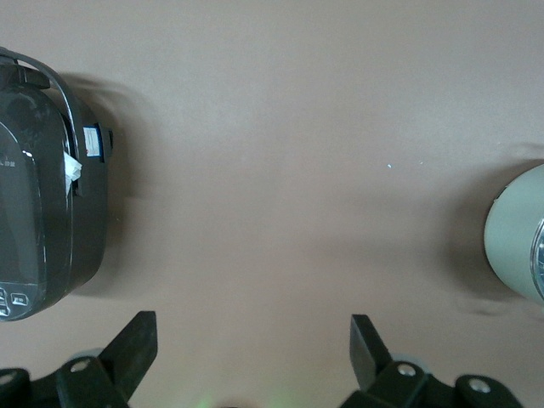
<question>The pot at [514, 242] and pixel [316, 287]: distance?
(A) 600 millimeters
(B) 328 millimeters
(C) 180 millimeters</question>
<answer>(B)</answer>
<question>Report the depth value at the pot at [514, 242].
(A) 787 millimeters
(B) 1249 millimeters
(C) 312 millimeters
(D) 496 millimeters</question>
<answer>(D)</answer>
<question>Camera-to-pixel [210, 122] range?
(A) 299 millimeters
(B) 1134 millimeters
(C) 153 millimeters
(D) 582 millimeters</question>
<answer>(D)</answer>
